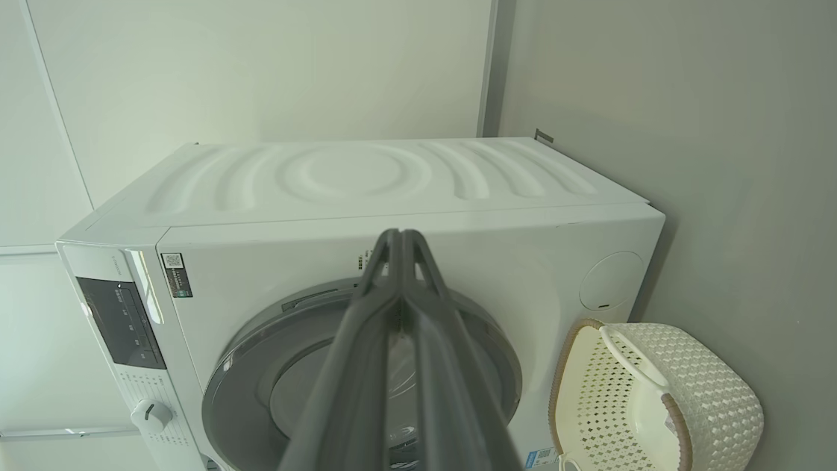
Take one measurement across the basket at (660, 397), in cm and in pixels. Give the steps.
Actual size ~ 27.0 cm
Edge pixels: (550, 397), (756, 397)
Size in pixels = 756 - 550 = 206 px
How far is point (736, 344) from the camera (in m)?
0.436
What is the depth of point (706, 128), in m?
0.472
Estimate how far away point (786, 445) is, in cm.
37.3
